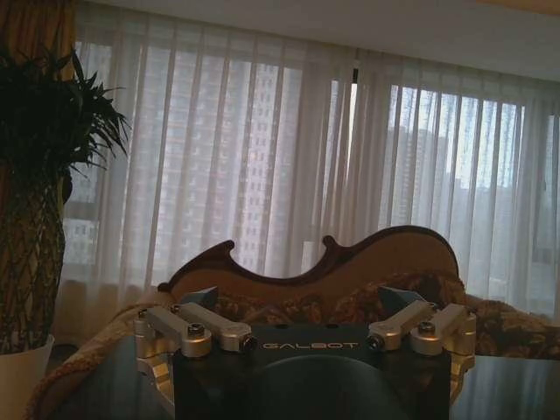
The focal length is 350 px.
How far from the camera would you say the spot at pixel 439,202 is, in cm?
It's about 268.1 centimeters away.
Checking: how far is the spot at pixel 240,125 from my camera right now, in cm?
I'd estimate 246.3 centimeters.
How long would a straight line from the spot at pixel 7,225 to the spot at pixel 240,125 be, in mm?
Estimated: 1493 millimeters.
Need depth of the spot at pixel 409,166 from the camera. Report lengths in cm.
Its depth is about 266.4 centimeters.
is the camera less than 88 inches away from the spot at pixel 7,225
yes
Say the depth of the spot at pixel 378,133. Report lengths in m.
Approximately 2.640 meters.
